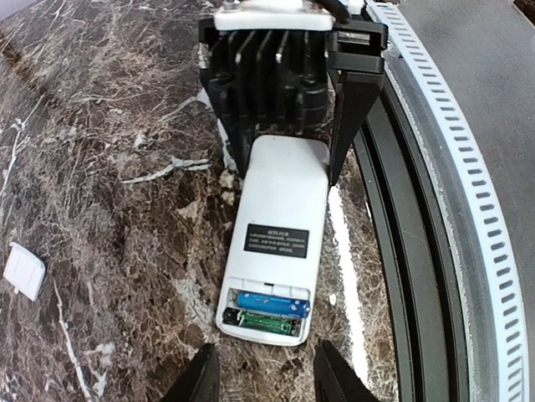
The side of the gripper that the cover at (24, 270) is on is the left.
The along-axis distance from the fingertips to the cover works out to 3.0 inches.
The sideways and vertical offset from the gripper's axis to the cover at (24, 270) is 7.9 inches to the left and 1.5 inches down.
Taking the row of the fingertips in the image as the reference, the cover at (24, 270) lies above it.
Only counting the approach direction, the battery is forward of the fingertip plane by 2.2 inches.
